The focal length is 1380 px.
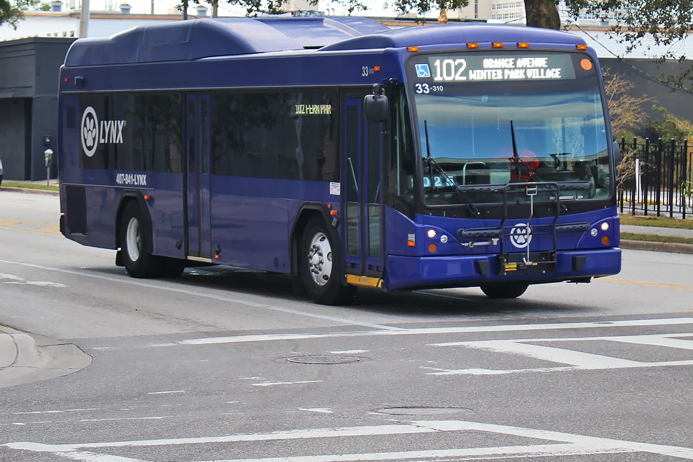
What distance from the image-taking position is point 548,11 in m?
30.6

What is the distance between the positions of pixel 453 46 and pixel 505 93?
75 cm

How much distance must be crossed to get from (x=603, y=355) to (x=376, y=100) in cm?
387

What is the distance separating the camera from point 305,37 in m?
16.9

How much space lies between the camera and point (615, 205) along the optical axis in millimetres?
15186

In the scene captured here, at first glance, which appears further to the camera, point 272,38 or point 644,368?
point 272,38

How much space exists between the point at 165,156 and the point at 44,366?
6599mm

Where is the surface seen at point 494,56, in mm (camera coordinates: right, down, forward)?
(1582, -1862, 14692)

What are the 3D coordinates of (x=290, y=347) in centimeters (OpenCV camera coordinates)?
(-51, 107, 1262)

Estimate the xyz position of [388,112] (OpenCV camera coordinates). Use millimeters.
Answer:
(437, -1227, 14314)

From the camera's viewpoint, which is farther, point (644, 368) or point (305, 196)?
point (305, 196)

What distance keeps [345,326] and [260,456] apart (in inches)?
256

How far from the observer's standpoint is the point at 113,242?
64.9 feet

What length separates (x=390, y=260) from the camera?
14491 mm

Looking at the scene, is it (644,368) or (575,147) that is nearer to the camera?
(644,368)

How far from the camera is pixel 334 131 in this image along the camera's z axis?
50.3ft

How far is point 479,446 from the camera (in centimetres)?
783

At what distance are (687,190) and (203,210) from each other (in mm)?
16433

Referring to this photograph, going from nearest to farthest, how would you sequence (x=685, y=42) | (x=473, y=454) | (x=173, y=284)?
1. (x=473, y=454)
2. (x=173, y=284)
3. (x=685, y=42)

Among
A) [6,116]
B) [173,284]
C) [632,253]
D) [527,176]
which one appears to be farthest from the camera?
[6,116]

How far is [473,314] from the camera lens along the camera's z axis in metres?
14.9

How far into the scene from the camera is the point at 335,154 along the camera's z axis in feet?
50.2

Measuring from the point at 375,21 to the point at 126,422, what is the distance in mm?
10177
